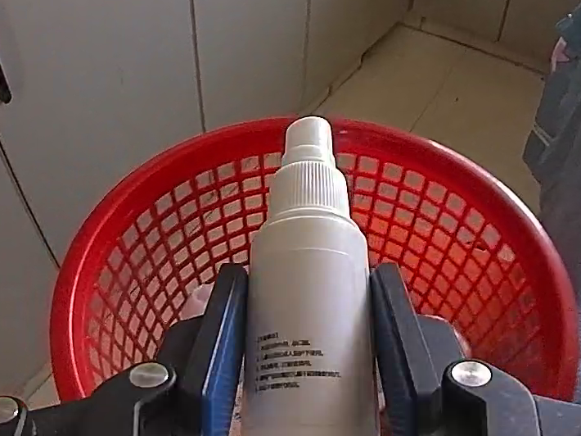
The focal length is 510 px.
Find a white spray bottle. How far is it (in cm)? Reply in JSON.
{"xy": [311, 384], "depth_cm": 9.2}
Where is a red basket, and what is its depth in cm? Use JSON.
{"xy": [475, 255], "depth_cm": 23.2}
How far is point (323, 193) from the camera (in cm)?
12.7
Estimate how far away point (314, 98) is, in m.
1.394
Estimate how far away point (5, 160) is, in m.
0.571
